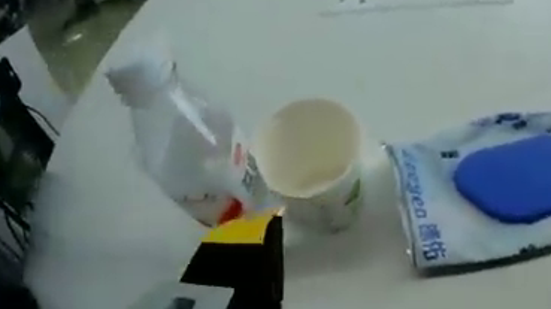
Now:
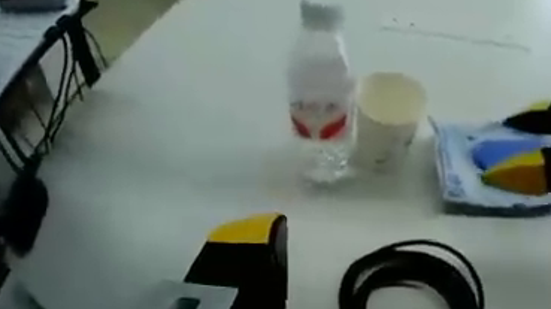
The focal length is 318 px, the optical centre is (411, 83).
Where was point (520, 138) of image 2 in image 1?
[519, 136]
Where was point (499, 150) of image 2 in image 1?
[493, 163]
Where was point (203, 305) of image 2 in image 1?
on the gripper
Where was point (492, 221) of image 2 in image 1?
[492, 273]
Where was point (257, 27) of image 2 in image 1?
[187, 53]
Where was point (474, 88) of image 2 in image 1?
[449, 73]
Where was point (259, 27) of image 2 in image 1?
[188, 52]
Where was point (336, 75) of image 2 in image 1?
[197, 155]
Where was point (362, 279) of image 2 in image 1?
out of view
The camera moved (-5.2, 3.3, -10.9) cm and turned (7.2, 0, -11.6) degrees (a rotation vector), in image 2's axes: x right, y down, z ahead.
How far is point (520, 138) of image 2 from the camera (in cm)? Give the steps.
In image 1: (519, 136)
Lens distortion: small
With the camera's turn undone = (519, 136) rotated by (-7.2, 0, 11.6) degrees = (505, 200)
Parallax in y = 200 - 138 = 62 px
Pixels from centre = 200 - 83 = 117 px
Depth = (focal length × move down - pixels from centre × move ahead) / parallax = (318 × 3.3 - 117 × (-10.9)) / 62 = (1049.4 - (-1275.3)) / 62 = 2324.7 / 62 = 37.5 cm
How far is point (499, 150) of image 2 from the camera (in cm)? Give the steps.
In image 1: (493, 163)
Lens distortion: small
With the camera's turn undone = (493, 163) rotated by (-7.2, 0, 11.6) degrees = (474, 223)
Parallax in y = 223 - 150 = 73 px
Pixels from centre = 223 - 83 = 140 px
Depth = (focal length × move down - pixels from centre × move ahead) / parallax = (318 × 3.3 - 140 × (-10.9)) / 73 = (1049.4 - (-1526)) / 73 = 2575.4 / 73 = 35.3 cm
